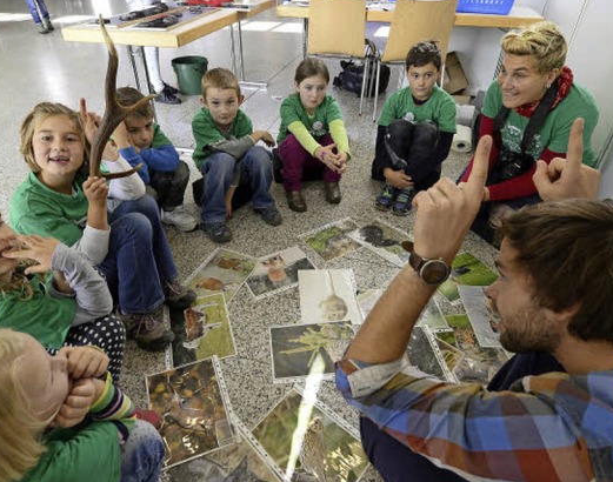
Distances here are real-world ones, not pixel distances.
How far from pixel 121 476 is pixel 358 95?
12.0 feet

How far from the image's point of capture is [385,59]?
3.16 m

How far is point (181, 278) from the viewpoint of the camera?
5.84 ft

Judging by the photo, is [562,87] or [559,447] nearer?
[559,447]

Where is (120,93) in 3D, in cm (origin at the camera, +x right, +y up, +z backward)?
(-78, 62, -175)

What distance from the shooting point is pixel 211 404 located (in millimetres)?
1275

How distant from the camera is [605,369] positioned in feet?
2.01

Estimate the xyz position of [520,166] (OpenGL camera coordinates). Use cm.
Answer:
(96, 33, -195)

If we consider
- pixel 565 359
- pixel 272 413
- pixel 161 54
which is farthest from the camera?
pixel 161 54

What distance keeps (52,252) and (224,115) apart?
124 cm

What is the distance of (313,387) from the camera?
134 centimetres

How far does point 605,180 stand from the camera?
2.12 m

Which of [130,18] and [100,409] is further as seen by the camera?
[130,18]

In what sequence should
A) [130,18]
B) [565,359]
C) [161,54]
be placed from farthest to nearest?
[161,54] > [130,18] > [565,359]

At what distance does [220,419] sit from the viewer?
4.06 feet

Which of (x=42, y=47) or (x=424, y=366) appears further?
(x=42, y=47)

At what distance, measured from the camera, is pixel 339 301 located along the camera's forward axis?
1677 millimetres

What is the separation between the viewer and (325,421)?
1.24 meters

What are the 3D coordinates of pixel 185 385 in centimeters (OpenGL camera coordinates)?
(-39, -47, -133)

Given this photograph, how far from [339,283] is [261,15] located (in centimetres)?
688

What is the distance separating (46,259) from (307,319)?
908 millimetres

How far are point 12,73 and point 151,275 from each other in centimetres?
420

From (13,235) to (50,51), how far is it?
530cm
